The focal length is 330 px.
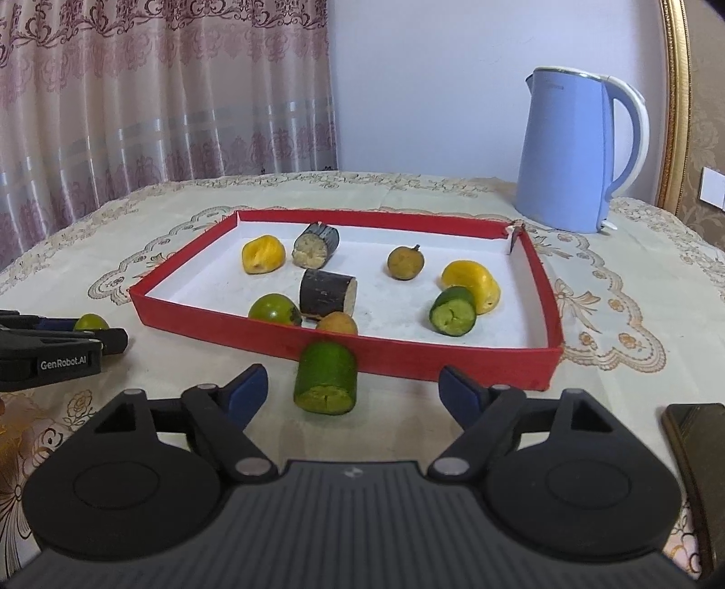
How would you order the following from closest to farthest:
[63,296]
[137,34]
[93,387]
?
[93,387] < [63,296] < [137,34]

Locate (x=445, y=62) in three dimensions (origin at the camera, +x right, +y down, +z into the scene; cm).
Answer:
(32.6, -78.7, 96.1)

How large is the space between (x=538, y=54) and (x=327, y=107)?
2.862 ft

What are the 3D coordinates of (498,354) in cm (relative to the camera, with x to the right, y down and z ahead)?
(7.9, 3.6, 16.8)

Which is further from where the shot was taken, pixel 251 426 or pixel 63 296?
pixel 63 296

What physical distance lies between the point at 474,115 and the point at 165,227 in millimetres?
1026

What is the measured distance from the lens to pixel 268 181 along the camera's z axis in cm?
64.3

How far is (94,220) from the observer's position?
1.864ft

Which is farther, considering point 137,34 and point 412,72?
point 412,72

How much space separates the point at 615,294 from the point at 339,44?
1362mm

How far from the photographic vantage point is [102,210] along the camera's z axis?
625 mm

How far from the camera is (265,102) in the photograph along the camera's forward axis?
1.11m

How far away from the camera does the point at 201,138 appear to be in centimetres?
97.8

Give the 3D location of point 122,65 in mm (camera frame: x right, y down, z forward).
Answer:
(-699, -676, 677)

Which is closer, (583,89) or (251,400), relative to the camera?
(251,400)

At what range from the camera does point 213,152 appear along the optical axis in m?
1.00

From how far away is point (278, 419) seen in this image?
175 mm

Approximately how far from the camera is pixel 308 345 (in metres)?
0.19

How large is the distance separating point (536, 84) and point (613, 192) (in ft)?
0.61

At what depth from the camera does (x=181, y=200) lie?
584 millimetres

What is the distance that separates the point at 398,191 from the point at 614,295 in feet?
1.21

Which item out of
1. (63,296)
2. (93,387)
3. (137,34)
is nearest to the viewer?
(93,387)

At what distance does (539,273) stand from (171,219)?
53.0 cm
